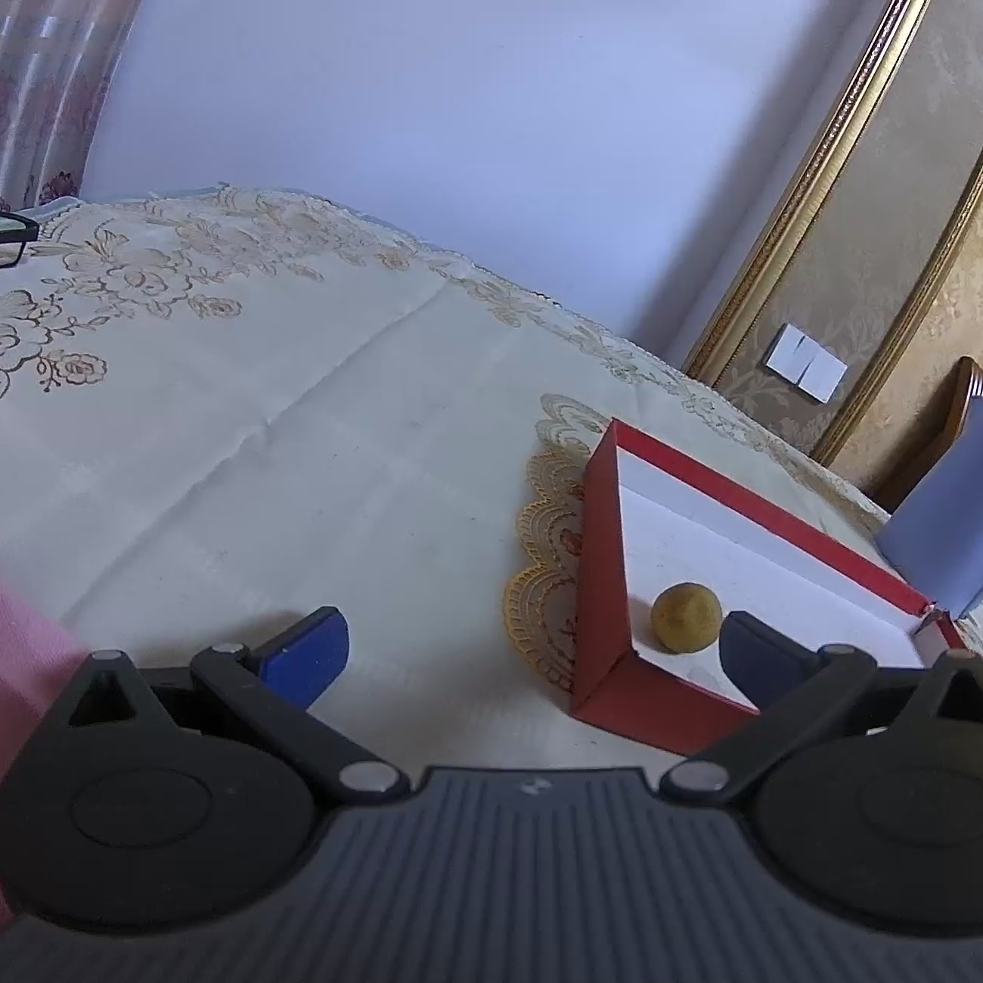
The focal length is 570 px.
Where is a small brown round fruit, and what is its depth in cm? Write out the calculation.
Position in the image: (686, 615)
Edges: (655, 634), (719, 601)
Span in the image = sqrt((719 - 655)^2 + (634 - 601)^2) = 72 px
Physical span ≈ 2.9 cm
Depth = focal length * physical span / span in the image = 570 * 2.9 / 72 = 23.0 cm
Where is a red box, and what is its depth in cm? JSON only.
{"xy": [662, 516], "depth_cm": 32.0}
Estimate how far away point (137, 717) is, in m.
0.062
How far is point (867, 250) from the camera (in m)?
0.843
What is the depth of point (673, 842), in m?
0.049
